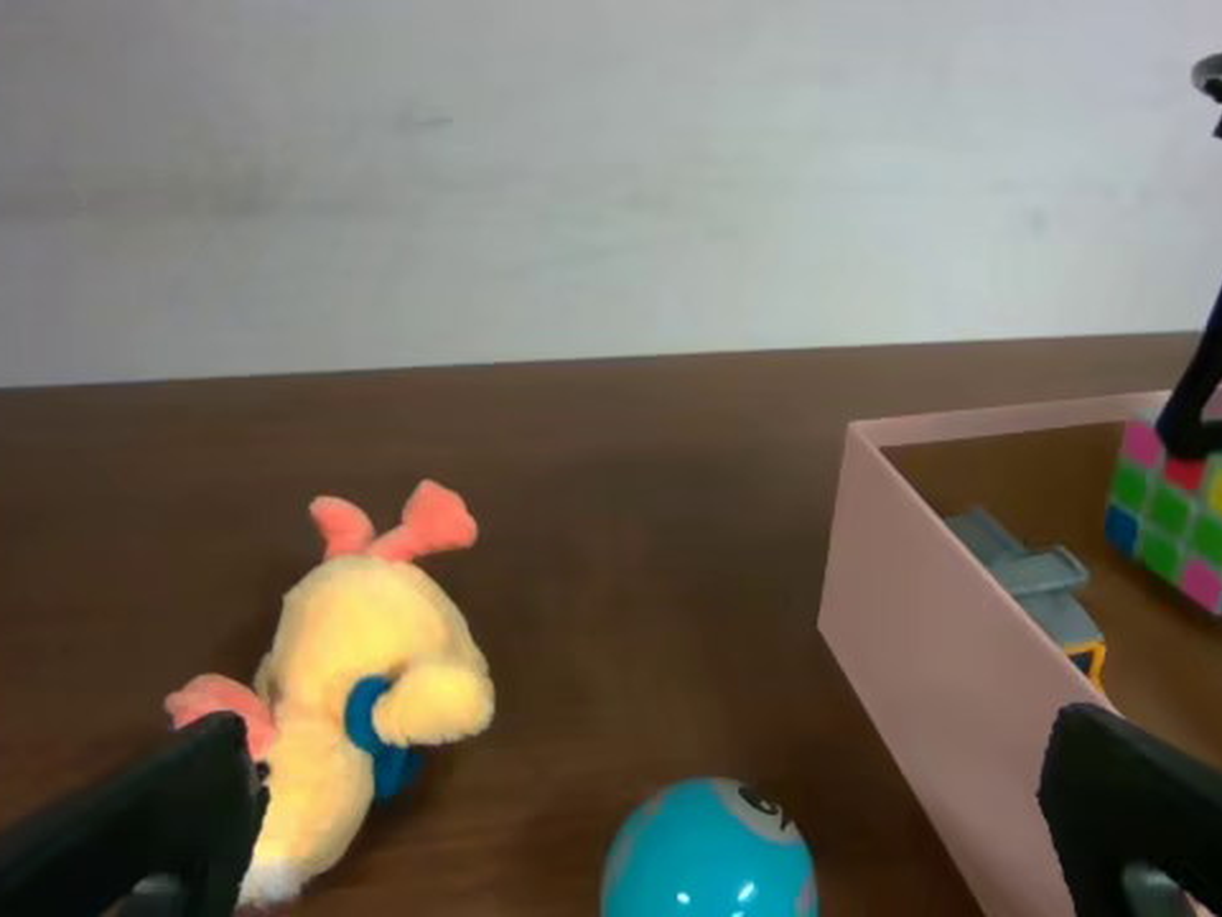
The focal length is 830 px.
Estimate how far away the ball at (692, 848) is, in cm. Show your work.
Real span: about 5.1 cm
Opposite edges: (612, 848), (805, 848)
Apparent span = 805 - 612 = 193 px
Distance = focal length * real span / apparent span = 830 * 5.1 / 193 = 21.9 cm
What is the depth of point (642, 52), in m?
0.540
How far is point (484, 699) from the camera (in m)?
0.273
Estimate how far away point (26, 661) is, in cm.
34.4
